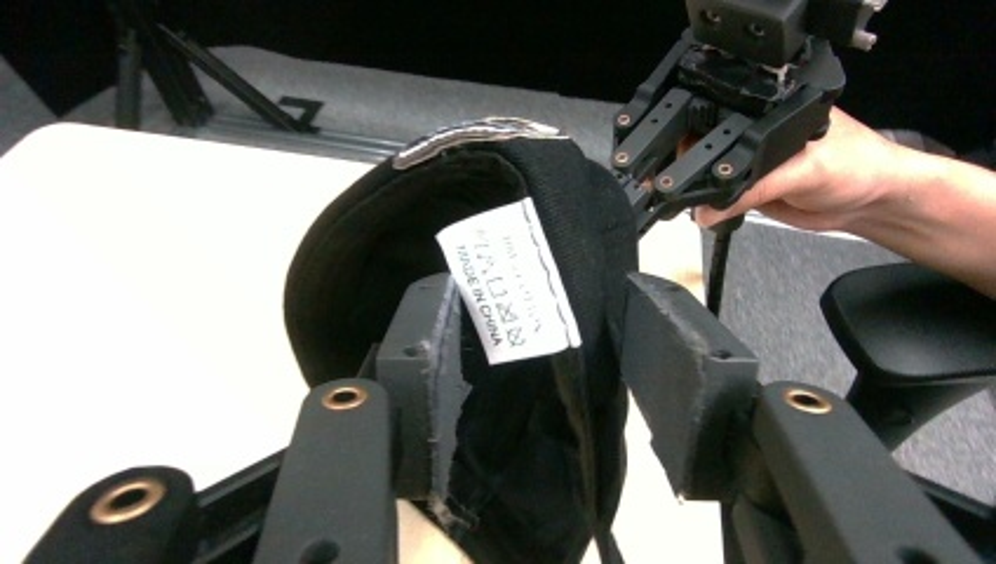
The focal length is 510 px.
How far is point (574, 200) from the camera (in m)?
0.126
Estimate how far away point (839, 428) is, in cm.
6.2
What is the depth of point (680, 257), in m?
0.398
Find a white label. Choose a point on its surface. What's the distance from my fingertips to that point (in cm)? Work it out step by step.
Where the fingertips would meet: pixel (544, 311), depth ≈ 11.2 cm
White label: pixel (496, 247), depth ≈ 11.1 cm
Ahead = object depth − fingertip depth = 11.1 − 11.2 = -0.1 cm
Right of the fingertips ≈ -1.0 cm
Down from the fingertips ≈ -1.4 cm
Distance = √(ahead² + right² + down²) = √((-0.1)² + (-1.0)² + (-1.4)²) = 1.7 cm
